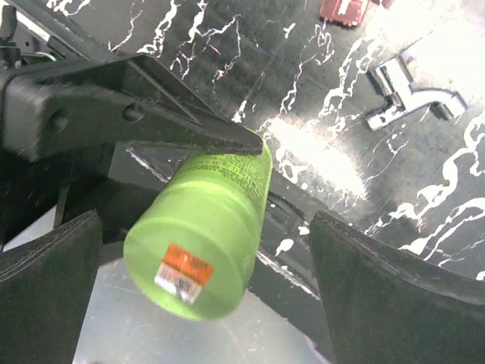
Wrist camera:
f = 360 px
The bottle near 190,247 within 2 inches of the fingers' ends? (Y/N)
Y
